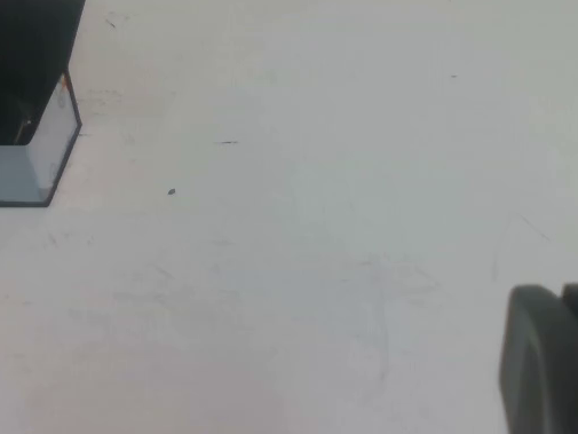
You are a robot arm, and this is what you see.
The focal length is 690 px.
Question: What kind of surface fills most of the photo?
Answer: It is a flat, pale surface with scuffs, scratches and small dark marks.

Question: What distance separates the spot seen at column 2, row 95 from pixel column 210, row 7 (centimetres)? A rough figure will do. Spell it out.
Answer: twenty centimetres

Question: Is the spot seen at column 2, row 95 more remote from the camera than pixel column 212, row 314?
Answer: yes

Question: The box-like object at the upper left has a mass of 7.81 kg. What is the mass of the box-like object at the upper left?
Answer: The box-like object at the upper left has a mass of 7.81 kg.

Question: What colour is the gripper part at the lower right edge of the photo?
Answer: Dark grey

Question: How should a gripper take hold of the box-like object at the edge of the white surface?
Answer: Grip it gently by one of its upright walls or its rim, and keep it level while lifting.

